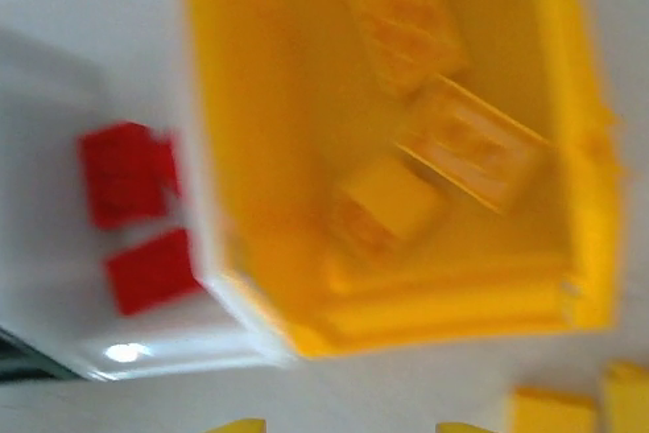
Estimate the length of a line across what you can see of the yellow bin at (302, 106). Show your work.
True size ≈ 12.3 cm
Edge pixels: (206, 150), (607, 109)
Apparent size = √((607 − 206)² + (150 − 109)²) = 403 px
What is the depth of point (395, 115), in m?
0.226
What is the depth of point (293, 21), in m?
0.241
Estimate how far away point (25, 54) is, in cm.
24.4
